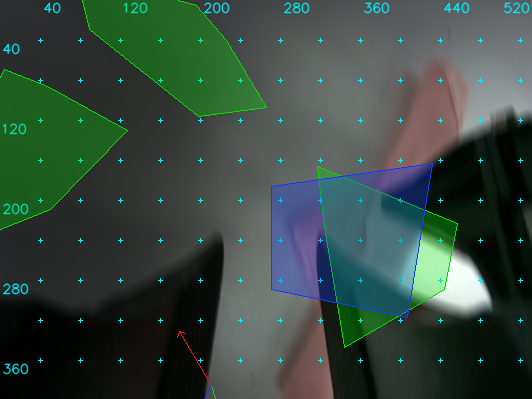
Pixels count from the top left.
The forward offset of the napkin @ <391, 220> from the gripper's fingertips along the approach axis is 55 mm.
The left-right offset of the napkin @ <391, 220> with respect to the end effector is 87 mm right.
